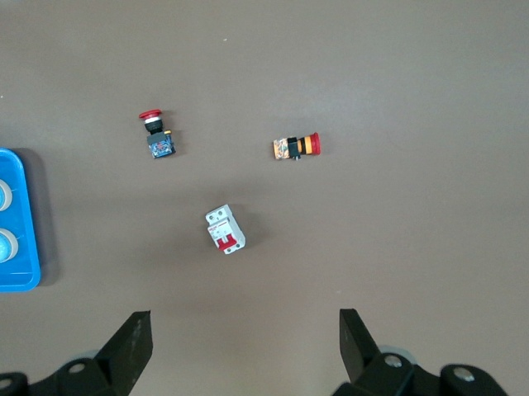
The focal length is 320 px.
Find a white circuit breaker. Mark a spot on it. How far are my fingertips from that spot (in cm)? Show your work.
Where the fingertips would meet: at (245, 315), depth ≈ 16.4 cm
White circuit breaker: at (226, 234), depth ≈ 52.2 cm
Forward = object depth - fingertip depth = 52.2 - 16.4 = 35.8 cm
Right of the fingertips ≈ -5.3 cm
Down from the fingertips ≈ -0.2 cm
Distance = sqrt(forward^2 + right^2 + down^2) = sqrt(35.8^2 + (-5.3)^2 + (-0.2)^2) = 36.2 cm
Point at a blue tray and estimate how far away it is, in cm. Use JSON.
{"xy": [19, 270], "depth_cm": 61.0}
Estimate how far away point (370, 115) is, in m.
0.548
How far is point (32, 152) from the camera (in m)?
0.573
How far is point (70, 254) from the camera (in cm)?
60.5
